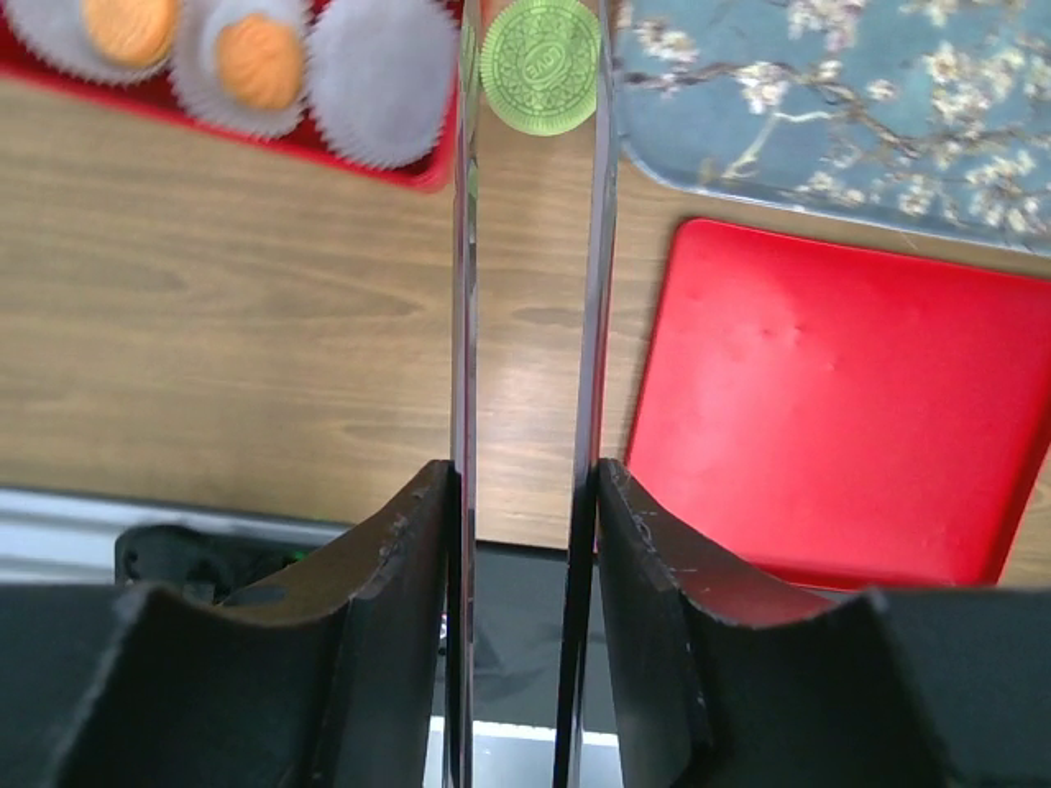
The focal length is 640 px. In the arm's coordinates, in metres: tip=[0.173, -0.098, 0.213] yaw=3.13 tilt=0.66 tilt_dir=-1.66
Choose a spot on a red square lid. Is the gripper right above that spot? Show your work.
Red square lid: pixel (844, 414)
Where the gripper would land: (504, 347)
Gap right in the image ≈ 0.198 m
Gap up in the image ≈ -0.042 m
Image right, in the arm's axes = (cos(yaw), sin(yaw)) = (cos(3.13), sin(3.13)) = (-1.000, 0.012)
Image up, in the arm's axes = (-sin(yaw), cos(yaw)) = (-0.012, -1.000)
Move = gap right · image right + gap up · image up = 0.198 · (-1.000, 0.012) + (-0.042) · (-0.012, -1.000) = (-0.197, 0.044) m
New position = tip + move = (0.173, -0.098) + (-0.197, 0.044) = (-0.024, -0.054) m
Length of the move = √((-0.197)² + 0.044²) = 0.202 m
Lined up (within 0.02 m)? 0.202 ≥ 0.02, so no
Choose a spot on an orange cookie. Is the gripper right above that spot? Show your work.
Orange cookie: pixel (260, 58)
Where the gripper would land: (504, 347)
Gap right in the image ≈ -0.112 m
Gap up in the image ≈ 0.140 m
Image right, in the arm's axes = (cos(yaw), sin(yaw)) = (cos(3.13), sin(3.13)) = (-1.000, 0.012)
Image up, in the arm's axes = (-sin(yaw), cos(yaw)) = (-0.012, -1.000)
Move = gap right · image right + gap up · image up = -0.112 · (-1.000, 0.012) + 0.140 · (-0.012, -1.000) = (0.110, -0.141) m
New position = tip + move = (0.173, -0.098) + (0.110, -0.141) = (0.283, -0.239) m
Length of the move = √(0.110² + (-0.141)²) = 0.179 m
Lined up (within 0.02 m)? 0.179 ≥ 0.02, so no
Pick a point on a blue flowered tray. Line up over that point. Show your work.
Blue flowered tray: pixel (899, 114)
Where the gripper would land: (504, 347)
Gap right in the image ≈ 0.205 m
Gap up in the image ≈ 0.120 m
Image right, in the arm's axes = (cos(yaw), sin(yaw)) = (cos(3.13), sin(3.13)) = (-1.000, 0.012)
Image up, in the arm's axes = (-sin(yaw), cos(yaw)) = (-0.012, -1.000)
Move = gap right · image right + gap up · image up = 0.205 · (-1.000, 0.012) + 0.120 · (-0.012, -1.000) = (-0.206, -0.118) m
New position = tip + move = (0.173, -0.098) + (-0.206, -0.118) = (-0.033, -0.216) m
Length of the move = √((-0.206)² + (-0.118)²) = 0.237 m
Lined up before the move (within 0.02 m)? 0.237 ≥ 0.02, so no
